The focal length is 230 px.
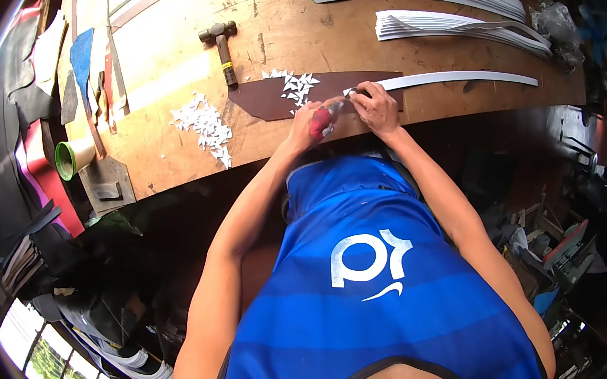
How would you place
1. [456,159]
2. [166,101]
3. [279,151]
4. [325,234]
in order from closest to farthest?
[325,234]
[279,151]
[166,101]
[456,159]

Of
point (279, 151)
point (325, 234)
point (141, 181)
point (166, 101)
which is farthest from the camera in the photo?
point (141, 181)

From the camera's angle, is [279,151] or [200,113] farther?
[200,113]

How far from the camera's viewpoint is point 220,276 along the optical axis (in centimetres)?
26.8

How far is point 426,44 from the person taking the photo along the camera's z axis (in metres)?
0.421

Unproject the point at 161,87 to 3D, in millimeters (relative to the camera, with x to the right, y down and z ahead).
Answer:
(-369, -260, 463)

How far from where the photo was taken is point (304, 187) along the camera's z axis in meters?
0.496

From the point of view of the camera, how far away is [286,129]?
1.706 ft

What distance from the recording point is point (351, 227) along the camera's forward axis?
0.316m

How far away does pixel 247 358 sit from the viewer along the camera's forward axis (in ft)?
0.508

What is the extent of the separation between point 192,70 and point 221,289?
1.600 ft

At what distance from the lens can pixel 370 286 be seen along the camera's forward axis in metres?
0.226

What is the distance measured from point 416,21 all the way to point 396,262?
522mm

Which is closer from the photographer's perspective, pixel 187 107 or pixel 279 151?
pixel 279 151

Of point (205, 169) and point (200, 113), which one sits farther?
point (205, 169)

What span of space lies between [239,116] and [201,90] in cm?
12.2

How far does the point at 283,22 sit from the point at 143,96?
407mm

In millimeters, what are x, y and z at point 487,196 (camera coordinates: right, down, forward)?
(1496, 56, 1409)

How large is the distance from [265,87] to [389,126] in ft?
0.935

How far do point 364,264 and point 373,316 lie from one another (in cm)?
7.9

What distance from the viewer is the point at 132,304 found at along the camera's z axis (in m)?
1.134

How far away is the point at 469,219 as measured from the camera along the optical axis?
0.924 ft

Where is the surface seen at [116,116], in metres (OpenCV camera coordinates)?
(-0.557, -0.215, 0.479)
